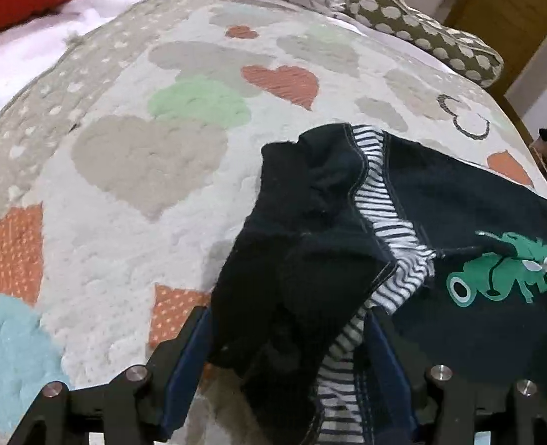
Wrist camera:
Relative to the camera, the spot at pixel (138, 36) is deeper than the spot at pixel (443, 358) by 145 mm.
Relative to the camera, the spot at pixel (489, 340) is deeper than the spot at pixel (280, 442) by 65 mm.
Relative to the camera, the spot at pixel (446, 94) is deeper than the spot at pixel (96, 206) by 256 mm.
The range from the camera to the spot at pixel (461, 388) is 60 mm.
